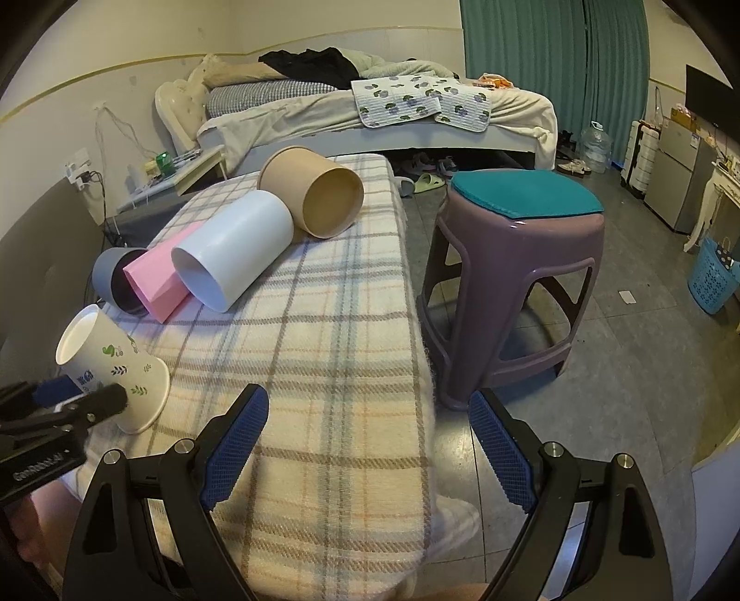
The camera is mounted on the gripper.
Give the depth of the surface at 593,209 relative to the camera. ~14.8 inches.
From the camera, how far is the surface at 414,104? ~42.5 inches.
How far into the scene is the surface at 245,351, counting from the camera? ~7.6 inches.
